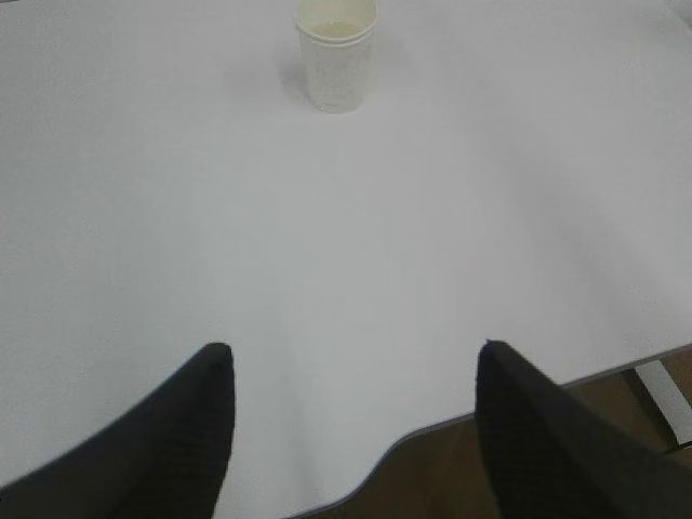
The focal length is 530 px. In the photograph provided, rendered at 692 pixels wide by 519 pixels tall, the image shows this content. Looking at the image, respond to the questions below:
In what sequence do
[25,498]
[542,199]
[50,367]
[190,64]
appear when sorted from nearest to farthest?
[25,498]
[50,367]
[542,199]
[190,64]

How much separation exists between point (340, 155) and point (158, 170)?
0.157m

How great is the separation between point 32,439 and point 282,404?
0.155 m

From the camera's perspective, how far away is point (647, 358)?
1.198ft

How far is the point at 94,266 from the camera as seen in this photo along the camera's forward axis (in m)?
0.404

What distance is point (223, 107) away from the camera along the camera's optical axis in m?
0.502

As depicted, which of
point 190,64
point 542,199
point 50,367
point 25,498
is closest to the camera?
point 25,498

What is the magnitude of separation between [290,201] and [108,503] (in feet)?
1.254

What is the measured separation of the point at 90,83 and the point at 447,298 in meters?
0.399

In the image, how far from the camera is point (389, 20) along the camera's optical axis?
1.900 ft

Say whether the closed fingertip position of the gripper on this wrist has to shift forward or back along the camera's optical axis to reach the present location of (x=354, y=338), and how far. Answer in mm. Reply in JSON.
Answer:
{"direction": "forward", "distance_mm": 250}

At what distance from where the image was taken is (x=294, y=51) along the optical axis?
1.803 feet

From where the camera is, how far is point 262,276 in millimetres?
399

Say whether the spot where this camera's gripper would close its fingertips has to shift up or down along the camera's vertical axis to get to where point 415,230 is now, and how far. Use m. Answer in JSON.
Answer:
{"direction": "up", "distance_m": 0.041}

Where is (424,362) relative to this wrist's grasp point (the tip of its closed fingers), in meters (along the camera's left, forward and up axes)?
(-0.051, 0.240, -0.050)

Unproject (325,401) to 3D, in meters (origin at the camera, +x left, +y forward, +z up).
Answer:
(0.013, 0.346, -0.104)

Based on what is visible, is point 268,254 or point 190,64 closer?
point 268,254

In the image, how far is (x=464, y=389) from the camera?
1.149 feet

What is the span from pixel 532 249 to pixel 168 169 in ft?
1.012

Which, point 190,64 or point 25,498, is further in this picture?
point 190,64

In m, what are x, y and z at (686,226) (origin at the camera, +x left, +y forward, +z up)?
(-0.268, 0.424, 0.012)

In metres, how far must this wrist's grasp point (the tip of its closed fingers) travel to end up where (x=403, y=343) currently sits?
0.254

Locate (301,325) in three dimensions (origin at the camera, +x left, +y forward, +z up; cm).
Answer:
(3.2, 37.6, -6.0)

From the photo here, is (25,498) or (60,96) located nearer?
(25,498)

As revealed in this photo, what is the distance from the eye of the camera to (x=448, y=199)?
0.440m

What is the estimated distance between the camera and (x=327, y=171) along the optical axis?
457 mm

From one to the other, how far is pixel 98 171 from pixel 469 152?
1.052 feet
